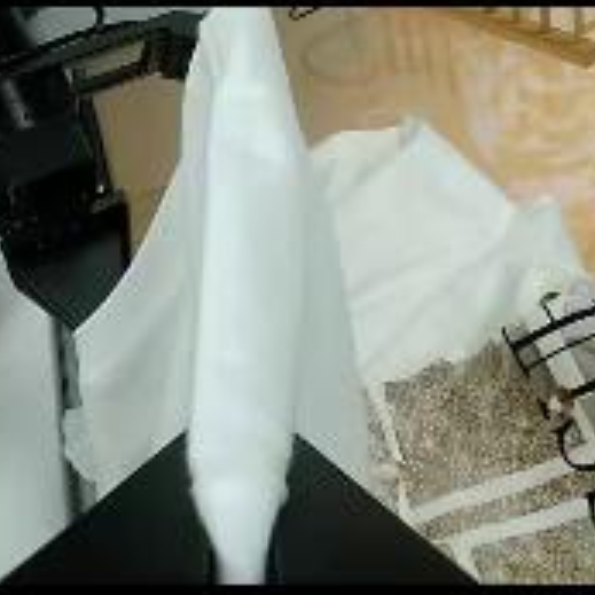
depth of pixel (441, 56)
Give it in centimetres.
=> 79.4 centimetres
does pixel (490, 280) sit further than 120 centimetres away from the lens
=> No
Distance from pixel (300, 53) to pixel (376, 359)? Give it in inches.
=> 19.2 inches
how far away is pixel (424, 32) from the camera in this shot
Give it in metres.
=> 0.840 metres
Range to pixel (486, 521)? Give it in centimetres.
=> 42.2 centimetres
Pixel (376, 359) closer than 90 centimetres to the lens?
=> Yes
